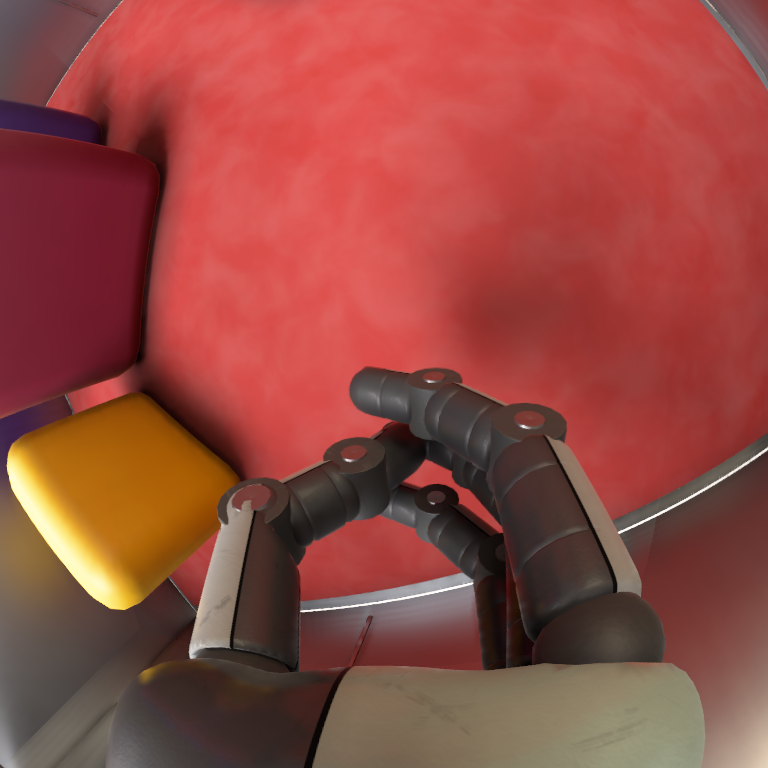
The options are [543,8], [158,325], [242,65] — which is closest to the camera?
[543,8]

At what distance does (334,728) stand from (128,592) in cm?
24.3

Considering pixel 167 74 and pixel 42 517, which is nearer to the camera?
pixel 42 517

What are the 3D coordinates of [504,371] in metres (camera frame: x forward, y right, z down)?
(0.224, 0.078, -0.008)

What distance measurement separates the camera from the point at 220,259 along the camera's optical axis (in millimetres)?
257

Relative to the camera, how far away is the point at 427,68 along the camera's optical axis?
0.181 metres

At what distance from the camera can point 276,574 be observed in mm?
70

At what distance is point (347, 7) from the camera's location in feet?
0.572

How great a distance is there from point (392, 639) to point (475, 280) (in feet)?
0.957

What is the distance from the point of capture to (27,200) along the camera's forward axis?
0.433 ft

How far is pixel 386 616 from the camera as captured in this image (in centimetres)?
29.1

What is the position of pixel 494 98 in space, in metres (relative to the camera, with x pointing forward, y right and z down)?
(0.177, 0.072, -0.187)

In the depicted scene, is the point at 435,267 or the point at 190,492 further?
the point at 190,492

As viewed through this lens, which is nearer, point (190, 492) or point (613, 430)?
point (613, 430)

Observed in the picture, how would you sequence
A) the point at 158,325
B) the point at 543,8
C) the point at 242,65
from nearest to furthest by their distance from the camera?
the point at 543,8 → the point at 242,65 → the point at 158,325

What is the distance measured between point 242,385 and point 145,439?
10.1cm

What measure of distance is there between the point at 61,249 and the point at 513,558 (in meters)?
0.312

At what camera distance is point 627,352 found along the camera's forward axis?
198mm

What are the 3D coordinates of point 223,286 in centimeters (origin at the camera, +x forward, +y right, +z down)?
(26.2, -12.8, -7.8)

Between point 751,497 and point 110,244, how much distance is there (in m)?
0.541

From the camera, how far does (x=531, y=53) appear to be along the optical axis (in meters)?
0.158

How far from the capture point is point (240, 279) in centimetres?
25.7

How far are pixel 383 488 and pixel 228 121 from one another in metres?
0.304
